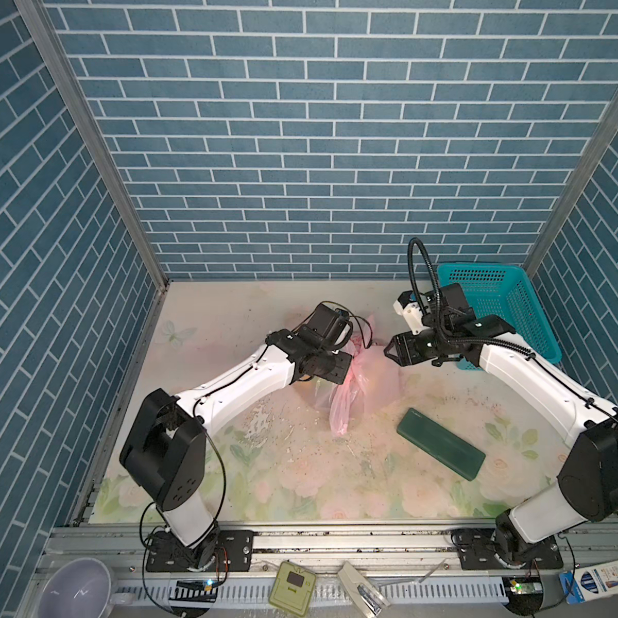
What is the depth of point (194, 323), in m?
1.131
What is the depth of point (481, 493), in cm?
82.8
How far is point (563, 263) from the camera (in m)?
1.076
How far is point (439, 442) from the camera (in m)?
0.885
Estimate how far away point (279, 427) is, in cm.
92.6
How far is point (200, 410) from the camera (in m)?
0.474
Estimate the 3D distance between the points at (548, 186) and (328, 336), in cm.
78.2
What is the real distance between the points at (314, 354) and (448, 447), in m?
0.458
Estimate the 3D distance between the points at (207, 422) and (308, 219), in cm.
75.3
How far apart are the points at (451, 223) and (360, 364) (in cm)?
52.5
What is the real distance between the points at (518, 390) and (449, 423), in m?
0.405
